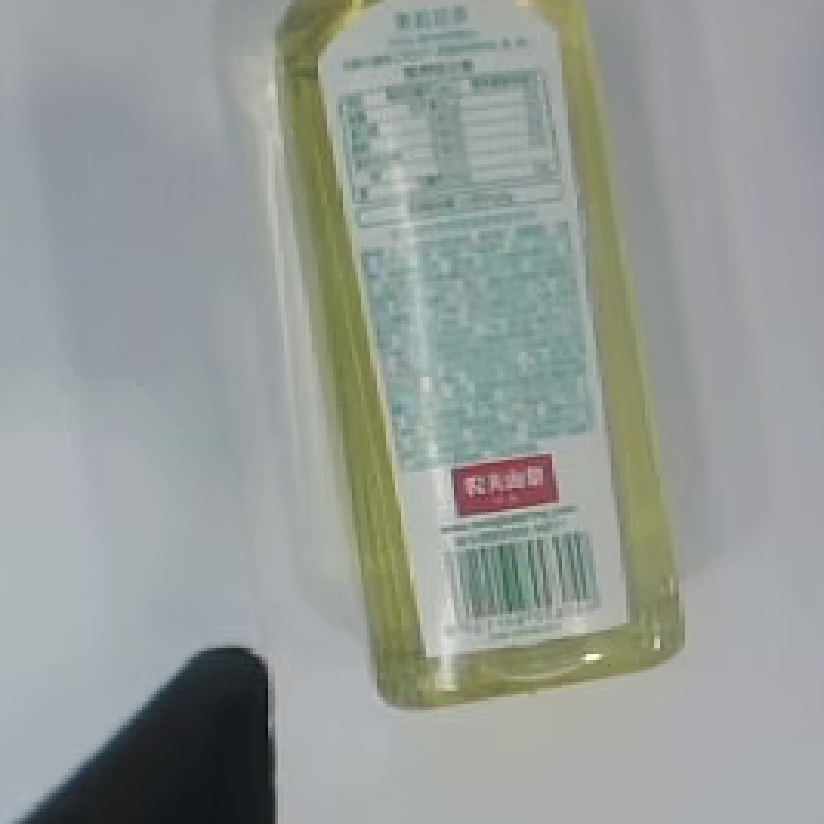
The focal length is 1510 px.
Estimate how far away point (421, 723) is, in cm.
32.3
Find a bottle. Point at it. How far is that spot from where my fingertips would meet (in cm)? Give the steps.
Where the fingertips would meet: pixel (566, 750), depth: about 12.0 cm
Bottle: pixel (436, 75), depth: about 26.8 cm
Forward = object depth - fingertip depth = 26.8 - 12.0 = 14.8 cm
Right of the fingertips: about -2.0 cm
Down from the fingertips: about -8.0 cm
Total distance = sqrt(forward^2 + right^2 + down^2) = sqrt(14.8^2 + (-2.0)^2 + (-8.0)^2) = 16.9 cm
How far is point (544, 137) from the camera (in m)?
0.270
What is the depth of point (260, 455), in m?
0.323
